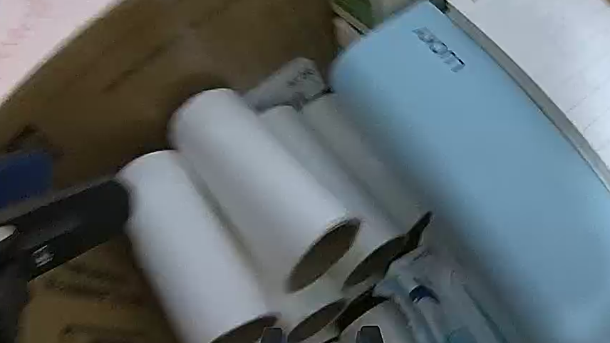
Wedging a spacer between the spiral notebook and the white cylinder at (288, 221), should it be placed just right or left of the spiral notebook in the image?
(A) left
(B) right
A

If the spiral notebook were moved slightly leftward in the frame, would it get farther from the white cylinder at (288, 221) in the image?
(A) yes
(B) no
B

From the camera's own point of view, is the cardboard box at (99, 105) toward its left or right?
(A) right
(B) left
B

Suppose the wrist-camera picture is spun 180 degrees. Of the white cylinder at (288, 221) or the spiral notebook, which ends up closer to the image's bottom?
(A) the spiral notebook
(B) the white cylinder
A

